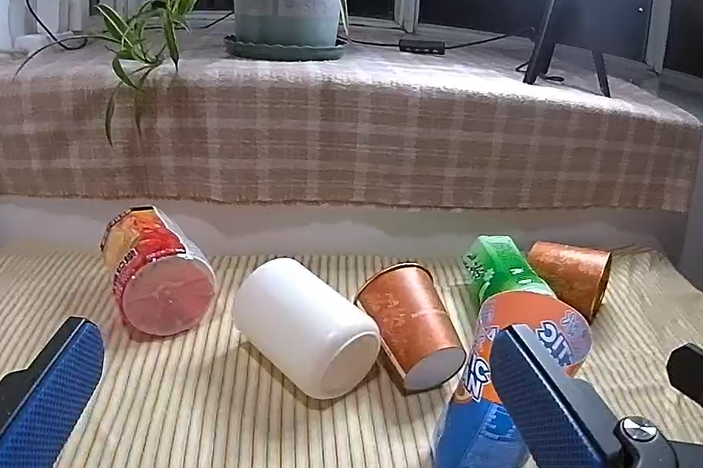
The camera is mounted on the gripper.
If the white cup @ [296, 318] is handed over to where the orange paper cup @ [420, 342] sits, which way does it travel in the image, right or left?
right
A bar sliding in from the left side of the image would reach which one last, the orange paper cup @ [420, 342] or the white cup @ [296, 318]?
the orange paper cup
